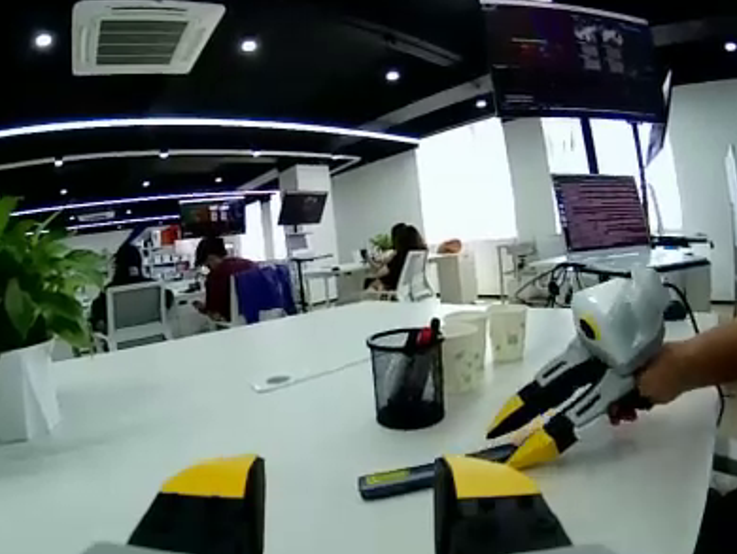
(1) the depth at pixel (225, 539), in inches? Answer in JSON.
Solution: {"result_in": 2.5}
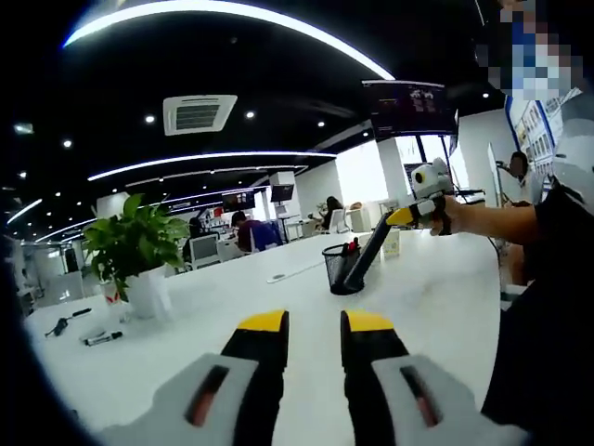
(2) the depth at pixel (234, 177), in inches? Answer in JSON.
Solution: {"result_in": 213.0}
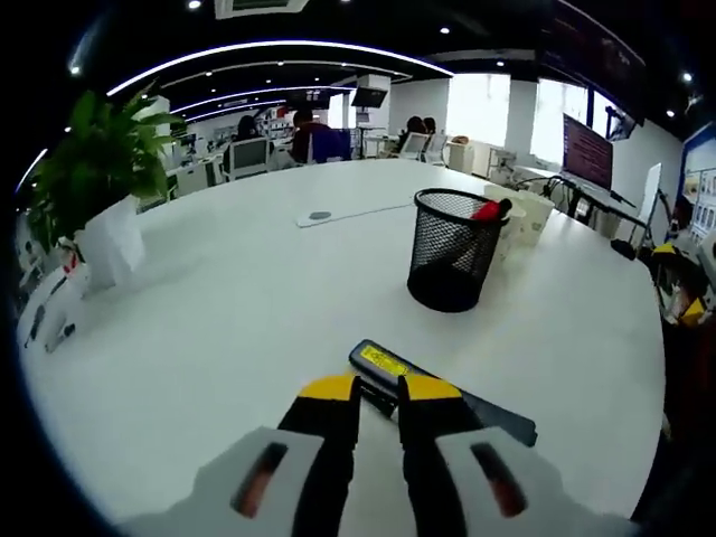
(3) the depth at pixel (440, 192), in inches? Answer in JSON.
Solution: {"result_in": 8.8}
